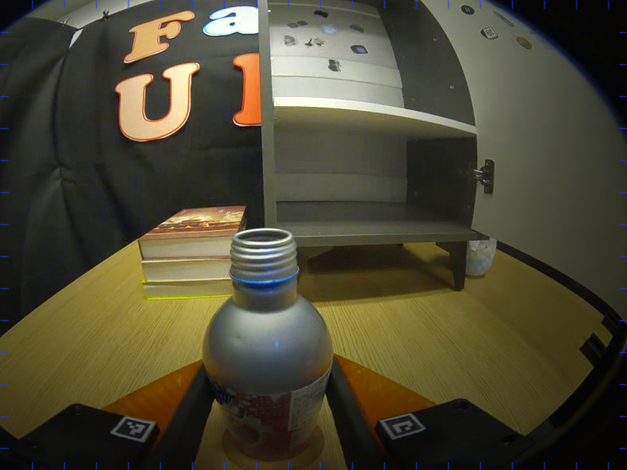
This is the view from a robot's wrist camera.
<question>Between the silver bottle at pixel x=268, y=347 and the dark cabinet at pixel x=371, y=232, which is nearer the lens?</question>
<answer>The silver bottle is closer.</answer>
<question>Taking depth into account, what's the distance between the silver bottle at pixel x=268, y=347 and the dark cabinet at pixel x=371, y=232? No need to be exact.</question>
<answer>Looks like 29 centimeters.</answer>
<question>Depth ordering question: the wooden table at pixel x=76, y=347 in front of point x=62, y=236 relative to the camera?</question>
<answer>Yes</answer>
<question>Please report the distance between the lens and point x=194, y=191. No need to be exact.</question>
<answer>Roughly 72 centimeters from the viewpoint.</answer>
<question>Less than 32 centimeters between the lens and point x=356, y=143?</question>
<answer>No</answer>
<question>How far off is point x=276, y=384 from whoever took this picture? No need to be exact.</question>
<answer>9 centimeters.</answer>
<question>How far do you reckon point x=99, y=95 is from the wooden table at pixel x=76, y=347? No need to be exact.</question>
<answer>Best guess: 96 centimeters.</answer>
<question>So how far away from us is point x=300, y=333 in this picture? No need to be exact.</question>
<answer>Around 10 centimeters.</answer>
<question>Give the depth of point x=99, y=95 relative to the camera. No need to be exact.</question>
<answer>It's roughly 55 centimeters from the lens.</answer>
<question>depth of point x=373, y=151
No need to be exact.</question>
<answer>The depth is 58 centimeters.</answer>
